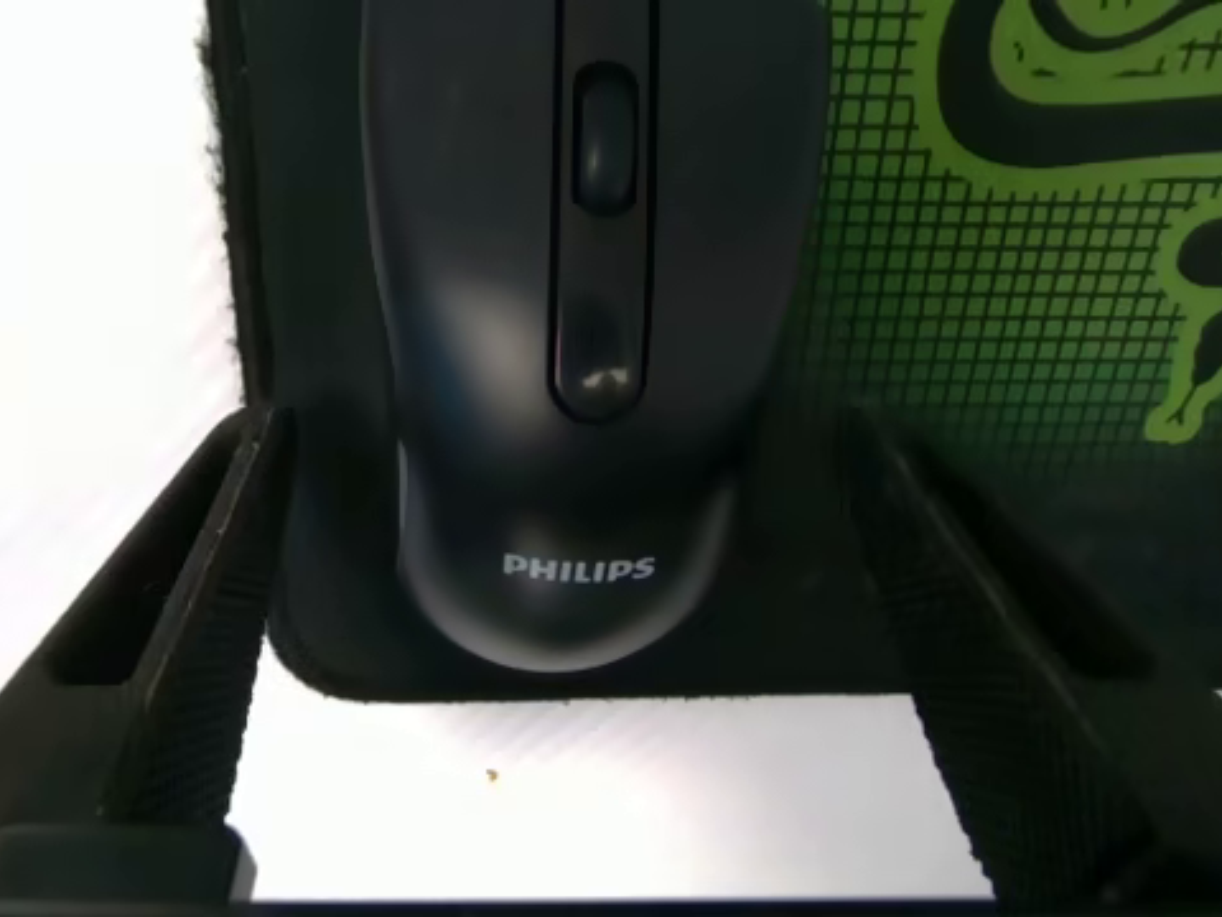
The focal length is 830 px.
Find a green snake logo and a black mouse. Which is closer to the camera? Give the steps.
Green snake logo: pixel (1090, 92), depth ≈ 12.2 cm
Black mouse: pixel (594, 128), depth ≈ 9.0 cm
Compare the depths: 9.0 < 12.2
Closer to the camera: black mouse
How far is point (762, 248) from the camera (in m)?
0.097
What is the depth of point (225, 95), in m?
0.119
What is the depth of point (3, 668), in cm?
15.5
